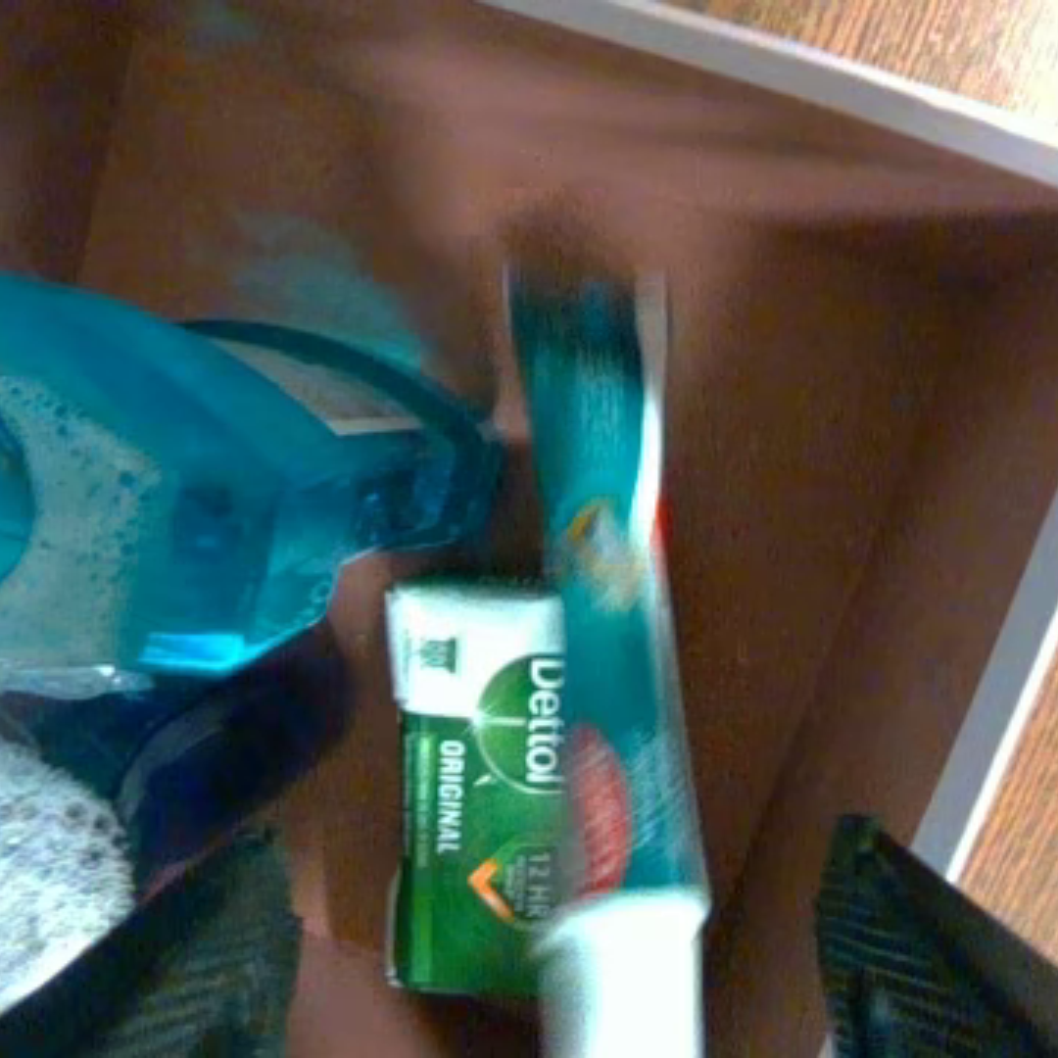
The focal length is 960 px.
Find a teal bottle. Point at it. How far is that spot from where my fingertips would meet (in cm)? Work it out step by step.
Where the fingertips would meet: at (554, 868), depth ≈ 9.5 cm
Teal bottle: at (166, 465), depth ≈ 8.3 cm
Forward = object depth − fingertip depth = 8.3 − 9.5 = -1.2 cm
Right of the fingertips ≈ -3.4 cm
Down from the fingertips ≈ -3.9 cm
Distance = √(forward² + right² + down²) = √((-1.2)² + (-3.4)² + (-3.9)²) = 5.3 cm
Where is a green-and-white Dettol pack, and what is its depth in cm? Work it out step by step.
Pixel: (474, 630)
Edges: (476, 582), (480, 991)
Size in pixels = √((480 − 476)² + (991 − 582)²) = 409 px
True size ≈ 8.5 cm
Depth = focal length × true size / size in pixels = 960 × 8.5 / 409 = 20.0 cm
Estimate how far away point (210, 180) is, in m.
0.210
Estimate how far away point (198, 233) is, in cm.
21.2
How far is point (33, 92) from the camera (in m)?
0.183
